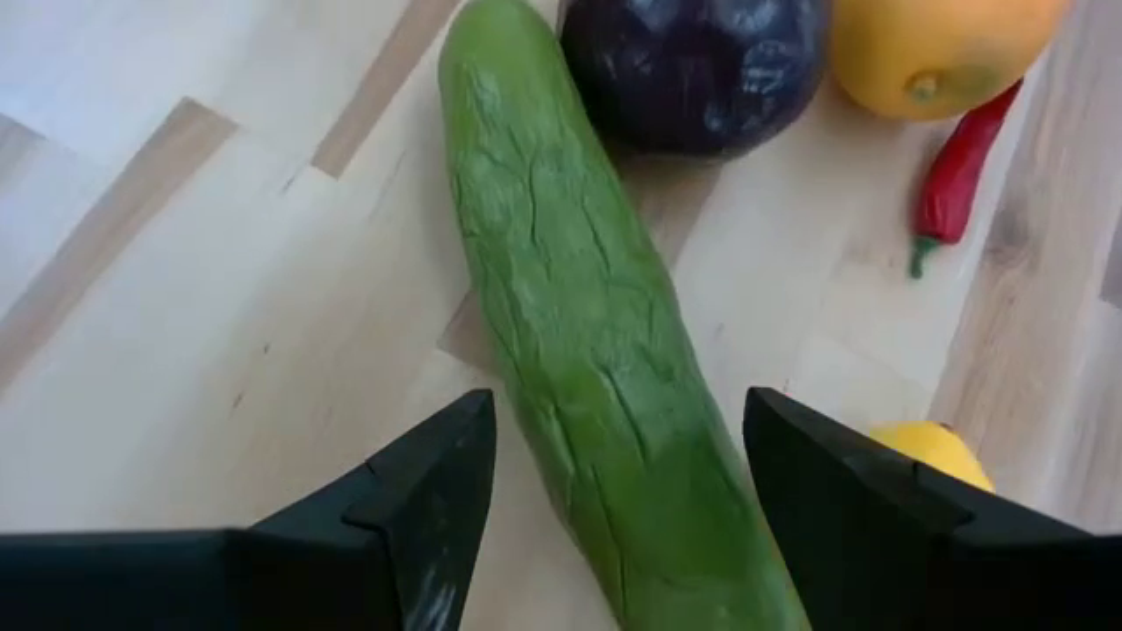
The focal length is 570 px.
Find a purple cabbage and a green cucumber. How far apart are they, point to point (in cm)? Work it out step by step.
Purple cabbage: pixel (696, 65), depth ≈ 12.5 cm
Green cucumber: pixel (588, 351), depth ≈ 11.5 cm
Difference in the image plane ≈ 6.7 cm
Depth difference = 12.5 − 11.5 = 1.0 cm
Straight-line distance = √(difference in the image plane² + depth difference²) = √(6.7² + 1.0²) = 6.8 cm
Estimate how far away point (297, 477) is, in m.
0.131
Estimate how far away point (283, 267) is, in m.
0.140
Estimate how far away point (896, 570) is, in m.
0.064
